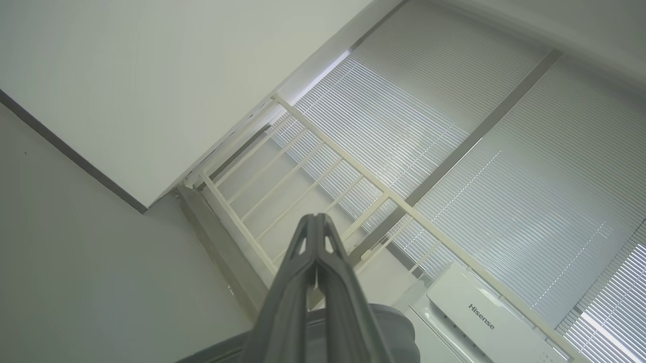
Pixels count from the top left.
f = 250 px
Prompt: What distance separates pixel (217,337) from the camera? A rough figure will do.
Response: 99 centimetres.

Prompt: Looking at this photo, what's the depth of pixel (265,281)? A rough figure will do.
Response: 133 centimetres.

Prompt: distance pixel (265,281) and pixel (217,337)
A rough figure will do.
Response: 37 centimetres.

